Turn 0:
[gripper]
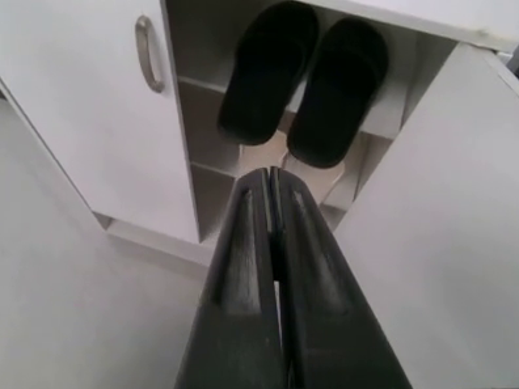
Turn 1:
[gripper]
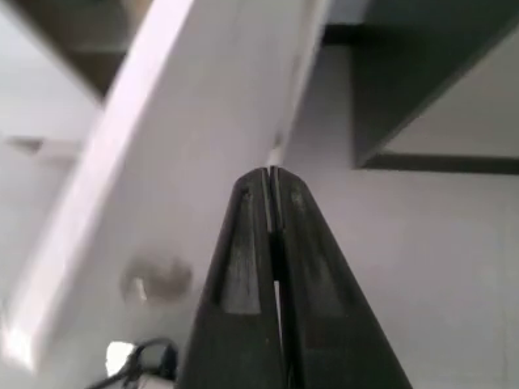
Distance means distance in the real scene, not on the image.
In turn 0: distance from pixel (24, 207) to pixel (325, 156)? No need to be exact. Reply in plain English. Roughly 0.94 m in a straight line.
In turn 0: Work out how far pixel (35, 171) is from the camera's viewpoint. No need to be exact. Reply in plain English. 1.19 m, roughly.
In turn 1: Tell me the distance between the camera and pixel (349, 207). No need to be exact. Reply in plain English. Pixel (349, 207) sits about 1.04 m away.
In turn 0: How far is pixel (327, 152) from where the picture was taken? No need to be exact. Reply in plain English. Pixel (327, 152) sits about 0.57 m away.
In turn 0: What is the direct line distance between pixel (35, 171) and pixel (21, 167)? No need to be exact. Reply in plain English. Close to 0.05 m.
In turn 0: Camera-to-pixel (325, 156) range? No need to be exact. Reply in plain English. Its depth is about 0.58 m.
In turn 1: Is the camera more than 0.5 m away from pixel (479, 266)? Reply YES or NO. YES
